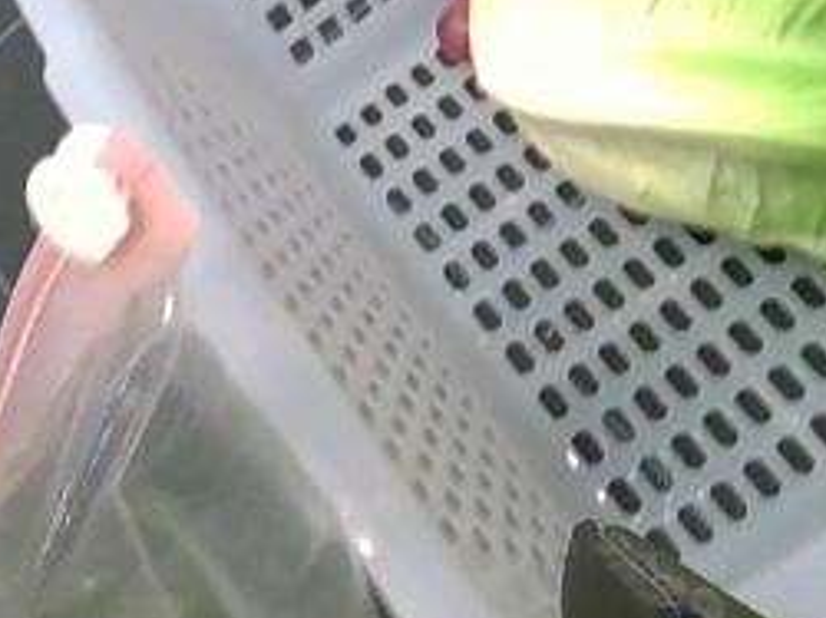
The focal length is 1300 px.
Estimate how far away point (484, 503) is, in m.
0.270
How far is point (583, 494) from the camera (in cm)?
32.0
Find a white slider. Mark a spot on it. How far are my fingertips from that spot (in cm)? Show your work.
Where the fingertips would meet: pixel (264, 561), depth ~ 14.9 cm
White slider: pixel (74, 199), depth ~ 16.9 cm
Ahead = object depth - fingertip depth = 16.9 - 14.9 = 2.0 cm
Right of the fingertips ~ -2.5 cm
Down from the fingertips ~ -4.5 cm
Distance = sqrt(ahead**2 + right**2 + down**2) = sqrt(2.0**2 + (-2.5)**2 + (-4.5)**2) = 5.5 cm
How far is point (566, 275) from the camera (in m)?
0.343
